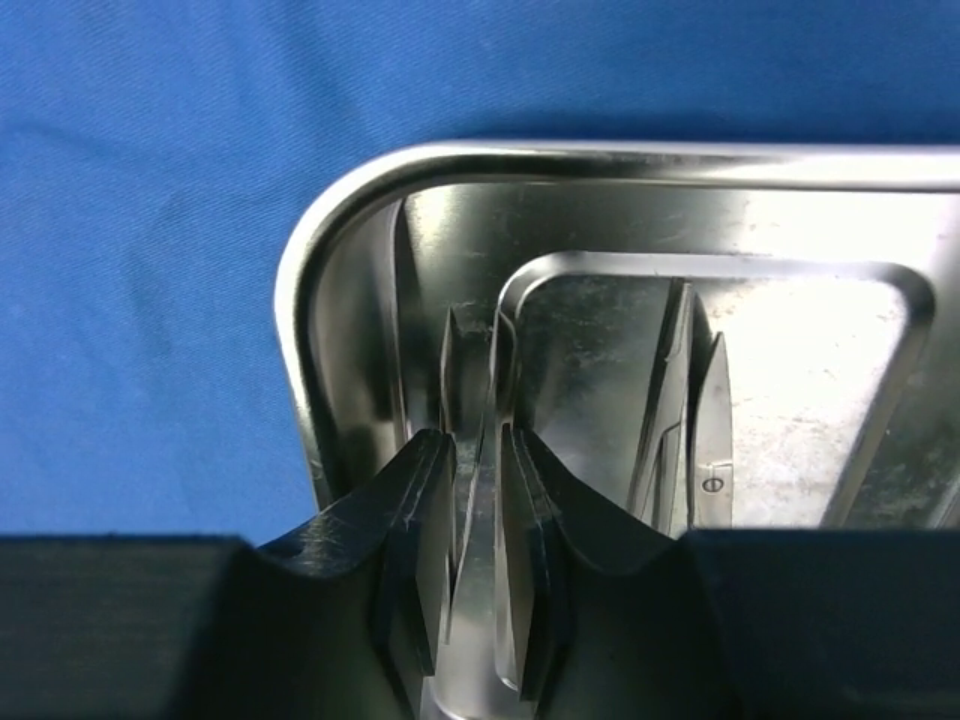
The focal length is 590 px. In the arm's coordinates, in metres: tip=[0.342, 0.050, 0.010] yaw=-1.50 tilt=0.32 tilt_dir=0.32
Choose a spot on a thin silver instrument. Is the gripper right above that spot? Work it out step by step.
Thin silver instrument: pixel (471, 515)
Where the gripper would land: (465, 432)
Gap right in the picture: about 0.002 m
Gap up in the picture: about -0.029 m
Picture right, in the arm's axes = (cos(yaw), sin(yaw)) = (cos(-1.50), sin(-1.50)) = (0.071, -0.997)
Picture up, in the arm's axes = (-sin(yaw), cos(yaw)) = (0.997, 0.071)
Move = gap right * picture right + gap up * picture up = 0.002 * (0.071, -0.997) + (-0.029) * (0.997, 0.071) = (-0.029, -0.004) m
New position = tip + move = (0.342, 0.050) + (-0.029, -0.004) = (0.313, 0.046) m
Length of the move = sqrt((-0.029)^2 + (-0.004)^2) = 0.029 m
Lined up (within 0.02 m)? 0.029 >= 0.02, so no
